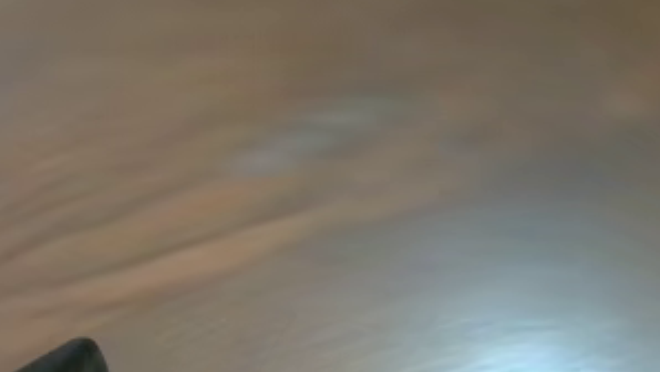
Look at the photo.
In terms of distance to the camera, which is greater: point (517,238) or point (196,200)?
point (196,200)
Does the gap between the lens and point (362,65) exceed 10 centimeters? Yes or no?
yes
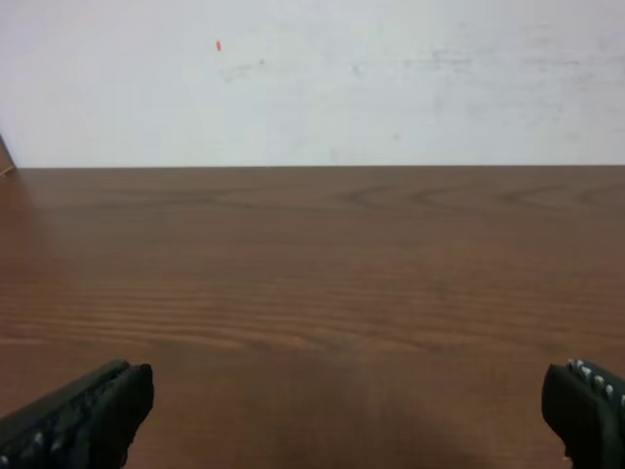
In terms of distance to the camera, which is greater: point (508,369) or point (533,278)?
point (533,278)
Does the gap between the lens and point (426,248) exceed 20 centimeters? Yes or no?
yes
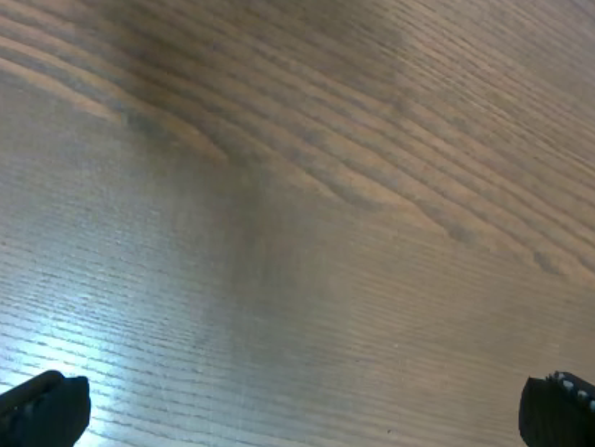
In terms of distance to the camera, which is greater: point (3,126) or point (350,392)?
point (350,392)
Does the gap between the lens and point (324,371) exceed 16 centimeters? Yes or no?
yes
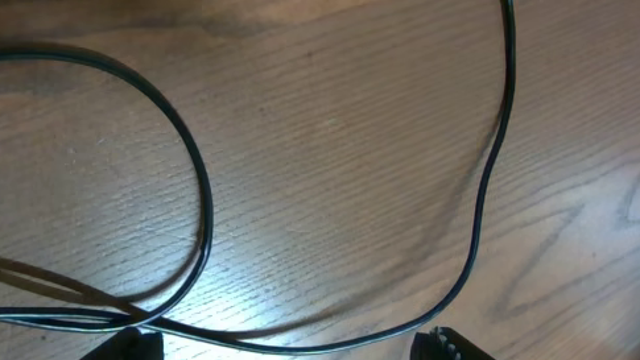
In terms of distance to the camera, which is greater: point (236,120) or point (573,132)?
point (573,132)
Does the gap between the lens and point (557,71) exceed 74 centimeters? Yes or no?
no
